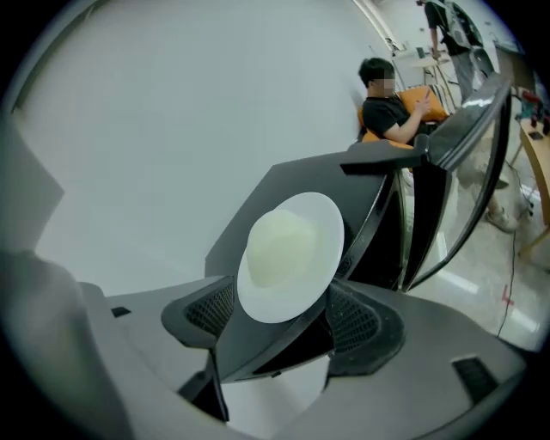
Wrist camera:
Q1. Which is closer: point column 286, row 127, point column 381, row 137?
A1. point column 286, row 127

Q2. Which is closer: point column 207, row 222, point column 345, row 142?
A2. point column 207, row 222

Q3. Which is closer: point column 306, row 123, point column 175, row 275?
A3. point column 175, row 275

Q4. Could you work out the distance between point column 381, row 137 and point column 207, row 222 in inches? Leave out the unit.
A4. 42.2

